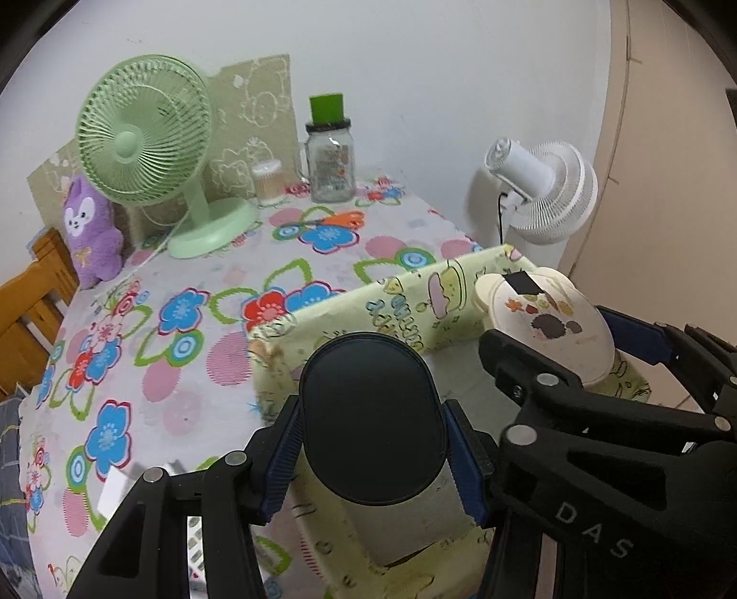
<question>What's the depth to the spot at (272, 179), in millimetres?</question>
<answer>approx. 467 millimetres</answer>
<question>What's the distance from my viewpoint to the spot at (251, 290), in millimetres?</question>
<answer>approx. 328 millimetres</answer>
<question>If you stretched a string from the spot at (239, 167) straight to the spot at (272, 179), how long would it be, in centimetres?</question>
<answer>approx. 10 centimetres</answer>
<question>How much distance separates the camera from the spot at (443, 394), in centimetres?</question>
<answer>approx. 21 centimetres</answer>
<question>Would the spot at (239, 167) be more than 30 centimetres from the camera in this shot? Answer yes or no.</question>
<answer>yes</answer>
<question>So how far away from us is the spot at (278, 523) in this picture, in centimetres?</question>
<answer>approx. 15 centimetres</answer>
